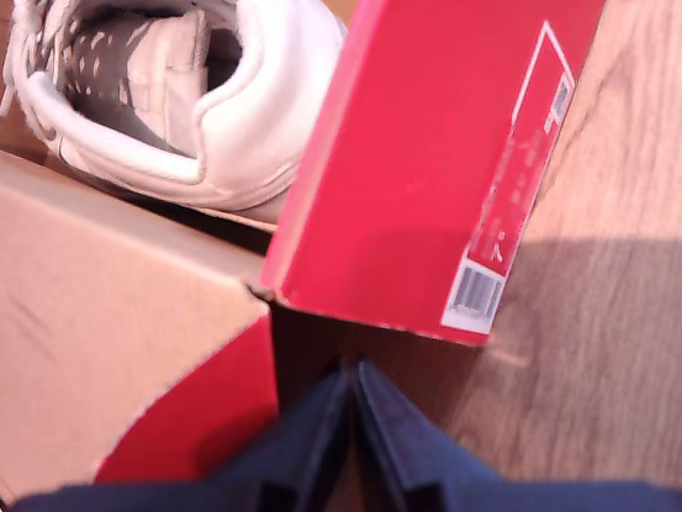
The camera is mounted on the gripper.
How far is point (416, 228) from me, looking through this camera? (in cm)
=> 12.3 cm
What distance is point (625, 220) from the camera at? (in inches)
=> 6.9 in
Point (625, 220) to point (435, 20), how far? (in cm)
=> 10.4 cm
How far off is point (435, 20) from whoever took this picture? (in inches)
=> 4.2 in
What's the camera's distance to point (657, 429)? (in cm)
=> 15.9 cm
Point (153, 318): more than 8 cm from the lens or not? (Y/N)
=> Y
